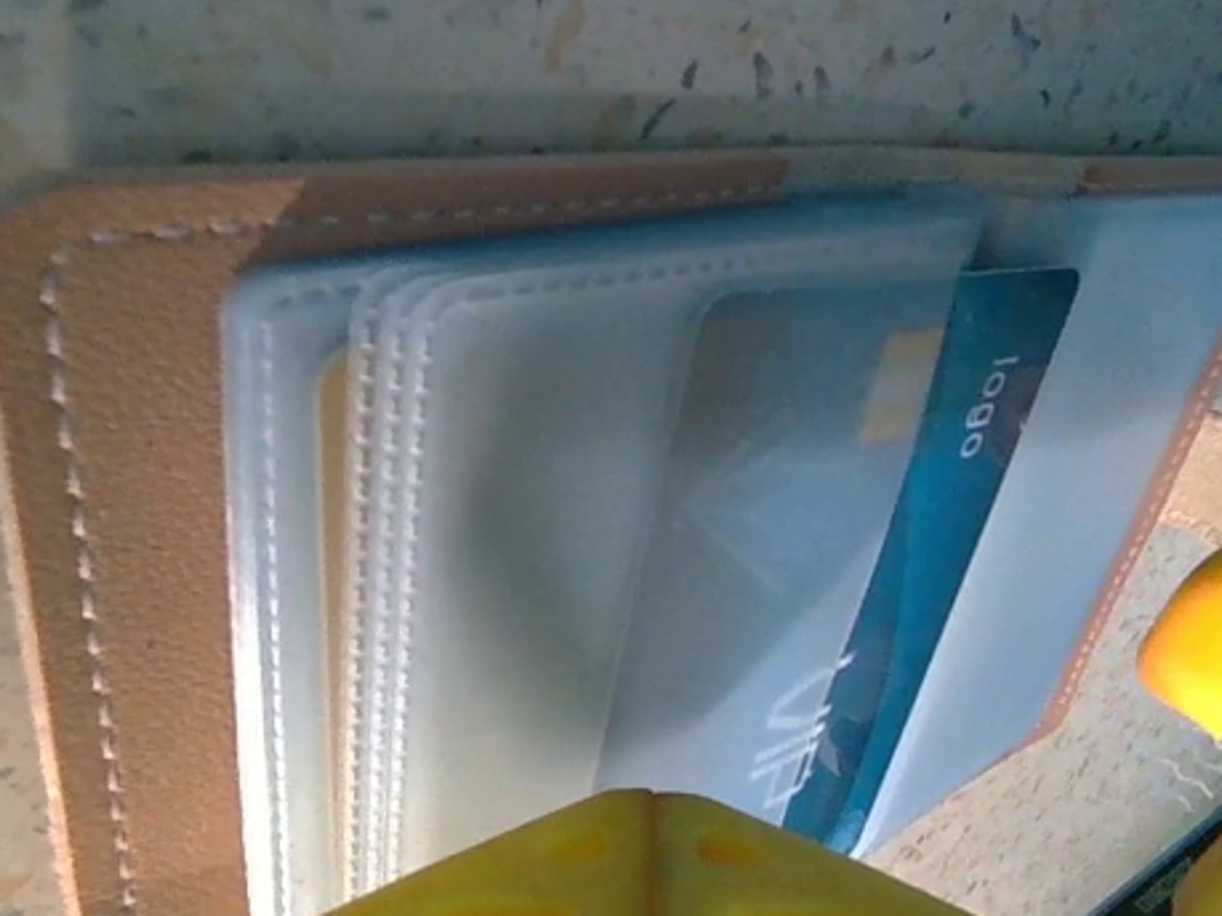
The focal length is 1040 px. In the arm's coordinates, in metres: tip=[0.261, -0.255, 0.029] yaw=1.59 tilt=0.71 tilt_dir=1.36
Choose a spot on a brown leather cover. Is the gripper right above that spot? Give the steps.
Brown leather cover: at (99, 278)
Where the gripper would land: (593, 790)
Gap right in the image ≈ -0.026 m
Gap up in the image ≈ 0.058 m
Image right, in the arm's axes = (cos(yaw), sin(yaw)) = (cos(1.59), sin(1.59)) = (-0.019, 1.000)
Image up, in the arm's axes = (-sin(yaw), cos(yaw)) = (-1.000, -0.019)
Move = gap right * image right + gap up * image up = -0.026 * (-0.019, 1.000) + 0.058 * (-1.000, -0.019) = (-0.058, -0.027) m
Target = tip + move = (0.261, -0.255) + (-0.058, -0.027) = (0.203, -0.282) m
Distance to move = sqrt((-0.058)^2 + (-0.027)^2) = 0.064 m
Lined up (within 0.02 m)? 0.064 >= 0.02, so no
